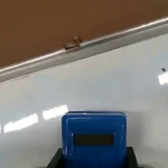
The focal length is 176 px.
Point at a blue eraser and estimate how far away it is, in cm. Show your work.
Location: (94, 138)
Edge pixels: (63, 155), (125, 155)
Size in pixels = 125 - 63 = 62 px
Physical size ≈ 4.6 cm
Distance from the camera = focal length * physical size / size in pixels = 176 * 4.6 / 62 = 13.1 cm
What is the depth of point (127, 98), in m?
0.169
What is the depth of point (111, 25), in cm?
18.6
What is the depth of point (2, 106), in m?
0.192
